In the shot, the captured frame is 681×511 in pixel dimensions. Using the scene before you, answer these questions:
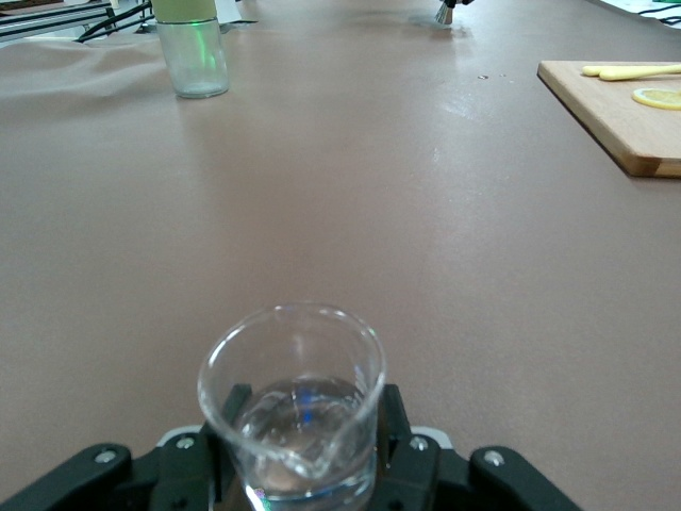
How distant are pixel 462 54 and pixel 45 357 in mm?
698

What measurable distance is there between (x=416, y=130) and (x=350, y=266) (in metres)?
0.224

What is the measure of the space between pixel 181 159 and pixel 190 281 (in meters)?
0.178

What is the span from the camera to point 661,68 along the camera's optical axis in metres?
0.478

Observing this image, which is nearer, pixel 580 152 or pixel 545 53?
pixel 580 152

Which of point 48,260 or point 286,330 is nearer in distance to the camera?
point 286,330

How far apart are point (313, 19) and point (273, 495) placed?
45.00 inches

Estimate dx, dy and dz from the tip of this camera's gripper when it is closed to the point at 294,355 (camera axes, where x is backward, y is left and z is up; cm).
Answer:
(-1.4, 1.0, 1.8)

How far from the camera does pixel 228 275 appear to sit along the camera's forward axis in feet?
0.764

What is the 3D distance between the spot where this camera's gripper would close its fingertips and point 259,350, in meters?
0.035

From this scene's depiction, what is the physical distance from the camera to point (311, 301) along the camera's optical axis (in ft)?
0.701

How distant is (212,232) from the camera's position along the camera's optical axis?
0.268m

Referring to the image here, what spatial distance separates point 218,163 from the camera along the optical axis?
356mm

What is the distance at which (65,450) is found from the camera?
0.152m

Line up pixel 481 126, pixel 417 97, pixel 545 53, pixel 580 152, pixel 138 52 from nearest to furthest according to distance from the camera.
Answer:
pixel 580 152 → pixel 481 126 → pixel 417 97 → pixel 545 53 → pixel 138 52

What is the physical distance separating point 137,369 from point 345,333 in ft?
0.307

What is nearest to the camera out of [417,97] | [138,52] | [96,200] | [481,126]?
[96,200]

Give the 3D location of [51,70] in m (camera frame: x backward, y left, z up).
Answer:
(-0.648, 0.463, 0.296)

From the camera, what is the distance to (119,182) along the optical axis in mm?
329

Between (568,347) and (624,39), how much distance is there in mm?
813

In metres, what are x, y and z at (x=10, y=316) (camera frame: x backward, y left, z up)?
(-0.209, 0.171, -0.031)

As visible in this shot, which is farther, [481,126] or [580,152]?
[481,126]

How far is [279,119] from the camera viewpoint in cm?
44.1

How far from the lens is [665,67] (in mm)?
479

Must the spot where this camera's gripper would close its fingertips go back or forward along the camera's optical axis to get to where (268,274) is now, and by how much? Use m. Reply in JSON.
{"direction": "forward", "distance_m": 0.069}

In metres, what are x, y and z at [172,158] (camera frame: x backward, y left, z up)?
(-0.366, 0.152, 0.089)

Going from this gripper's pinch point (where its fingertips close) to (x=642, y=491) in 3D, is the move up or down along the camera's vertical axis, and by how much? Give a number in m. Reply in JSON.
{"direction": "down", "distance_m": 0.018}
